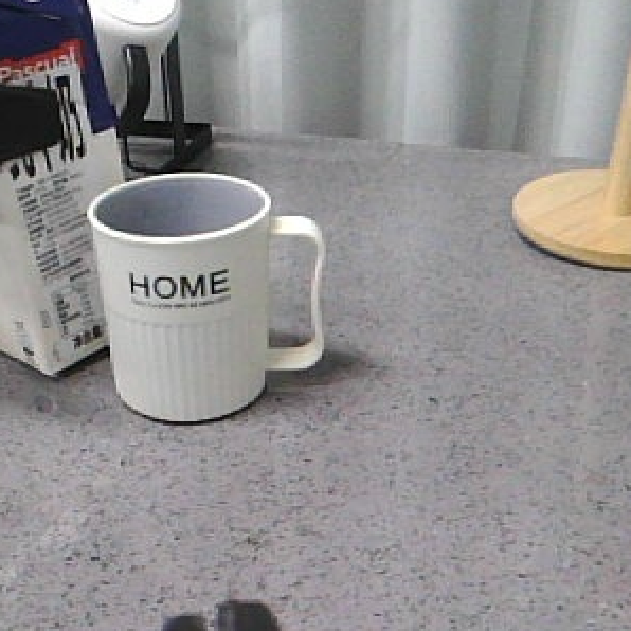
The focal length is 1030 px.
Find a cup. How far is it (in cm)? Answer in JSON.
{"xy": [193, 367], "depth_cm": 45.5}
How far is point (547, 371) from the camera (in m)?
0.494
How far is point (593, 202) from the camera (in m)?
0.625
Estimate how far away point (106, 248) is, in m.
0.433
